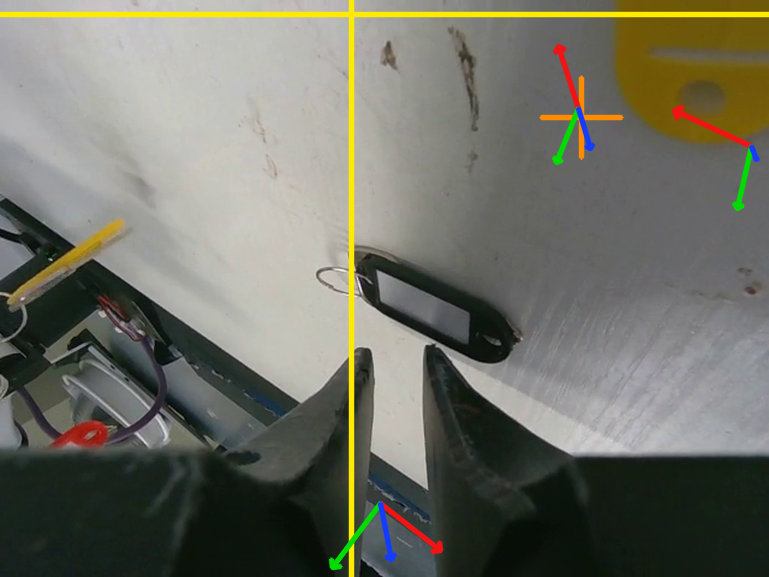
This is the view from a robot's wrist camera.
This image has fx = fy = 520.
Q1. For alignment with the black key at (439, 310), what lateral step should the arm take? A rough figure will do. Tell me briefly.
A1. Should be 1 cm right.

